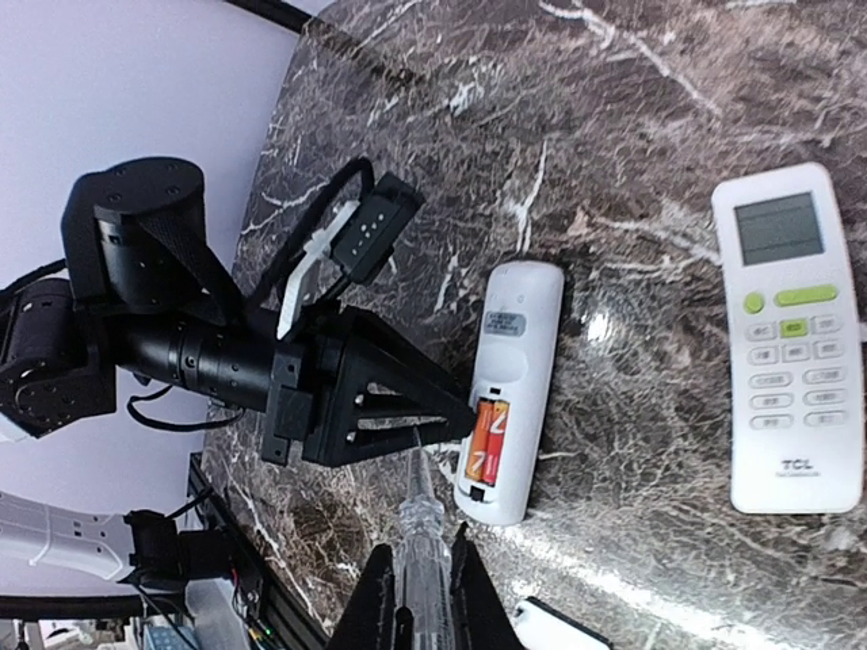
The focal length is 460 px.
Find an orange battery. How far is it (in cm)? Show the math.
Position in the image: (501, 406)
Endpoints: (486, 484), (502, 400)
Span in pixels = sqrt((502 - 486)^2 + (484 - 400)^2) = 86 px
Real span ≈ 4.5 cm
Depth = focal length * real span / span in pixels = 460 * 4.5 / 86 = 24.1 cm
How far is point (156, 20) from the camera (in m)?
0.506
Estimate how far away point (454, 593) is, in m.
0.069
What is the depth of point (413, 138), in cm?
35.0
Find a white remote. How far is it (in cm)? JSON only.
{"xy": [790, 290], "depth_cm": 14.0}
